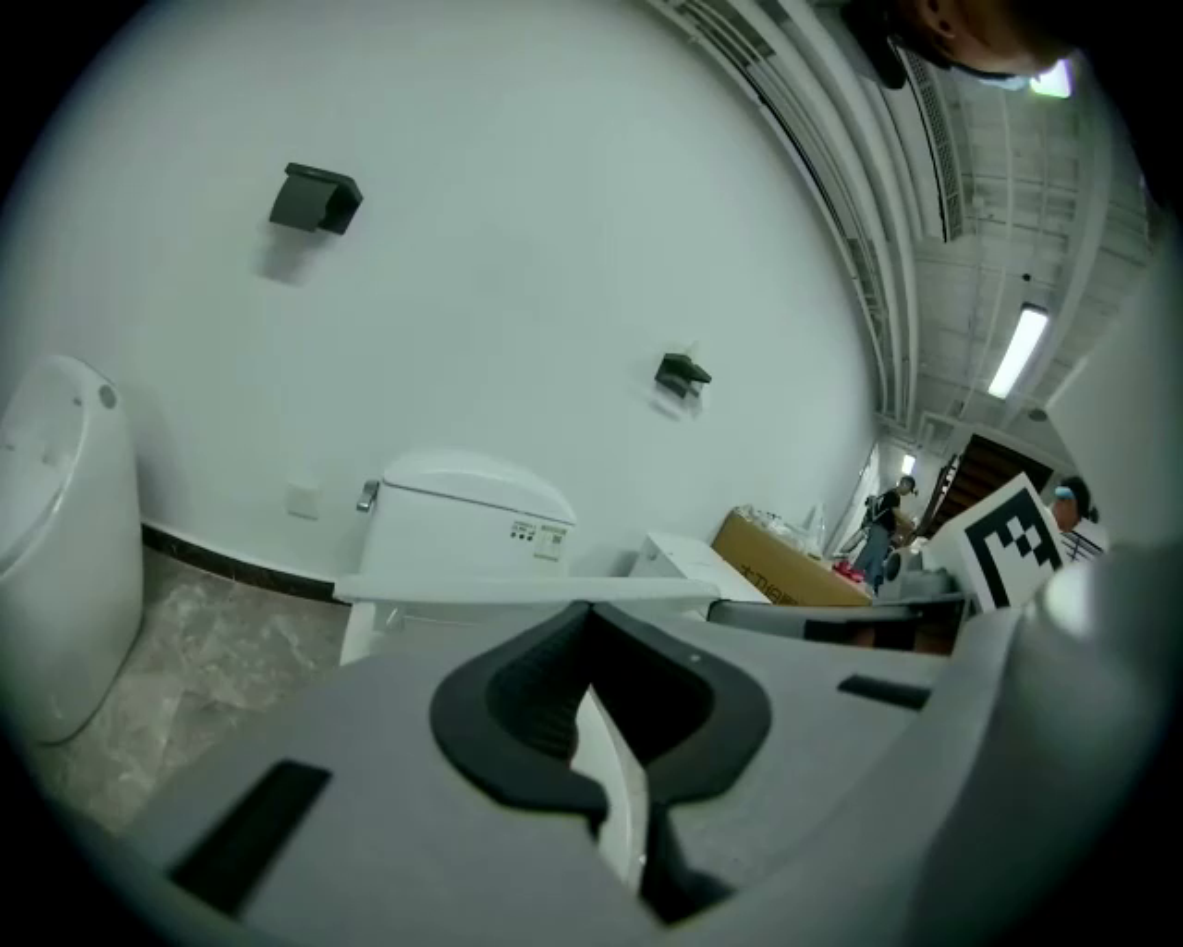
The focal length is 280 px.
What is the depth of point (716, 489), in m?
1.314
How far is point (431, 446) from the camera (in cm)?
67.1
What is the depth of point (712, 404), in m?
1.096
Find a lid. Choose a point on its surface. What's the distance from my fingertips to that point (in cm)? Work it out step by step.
Where the fingertips would meet: at (607, 594), depth: about 11.0 cm
Lid: at (457, 474), depth: about 44.4 cm
Forward = object depth - fingertip depth = 44.4 - 11.0 = 33.4 cm
Right of the fingertips: about -22.7 cm
Down from the fingertips: about -4.0 cm
Total distance = sqrt(forward^2 + right^2 + down^2) = sqrt(33.4^2 + (-22.7)^2 + (-4.0)^2) = 40.6 cm
